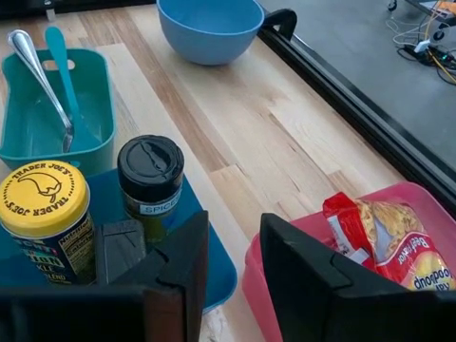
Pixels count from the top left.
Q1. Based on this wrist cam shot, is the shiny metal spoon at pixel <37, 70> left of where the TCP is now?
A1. Yes

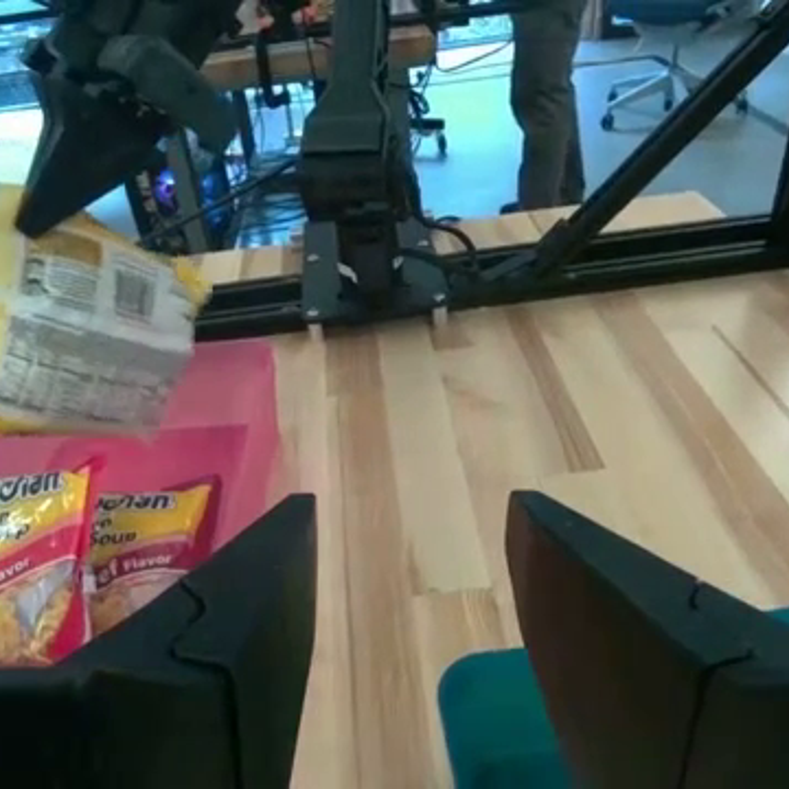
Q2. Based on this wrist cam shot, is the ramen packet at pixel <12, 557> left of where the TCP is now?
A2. Yes

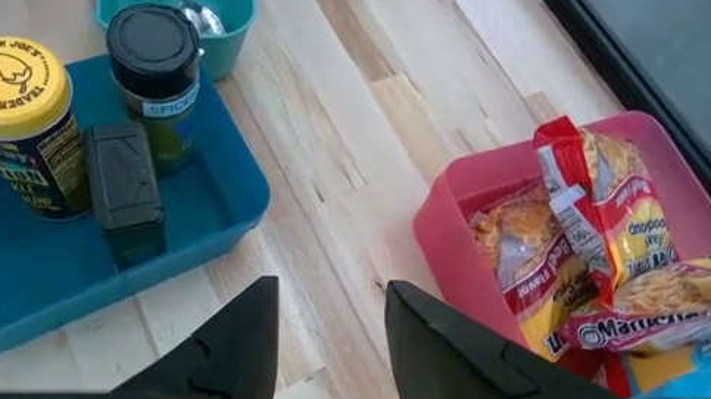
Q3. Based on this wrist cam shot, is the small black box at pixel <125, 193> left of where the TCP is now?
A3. Yes

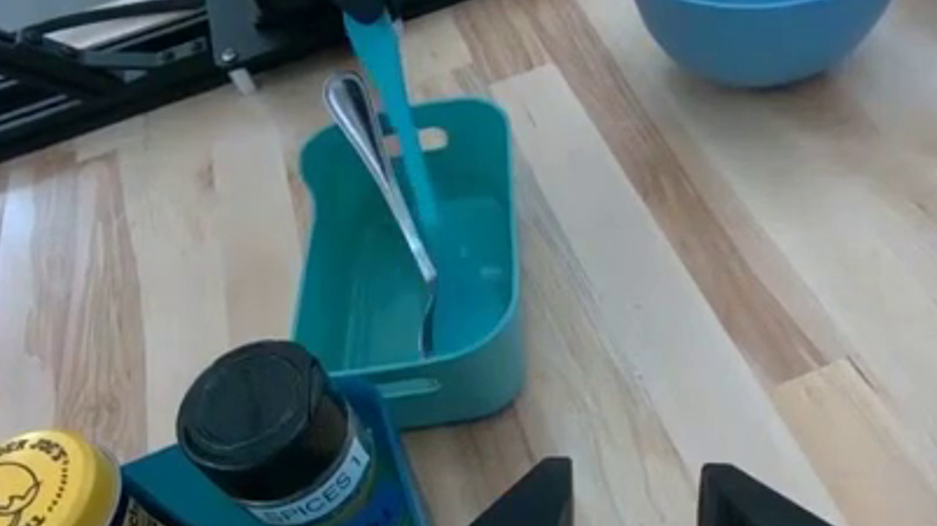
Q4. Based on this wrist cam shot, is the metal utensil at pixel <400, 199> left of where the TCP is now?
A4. Yes

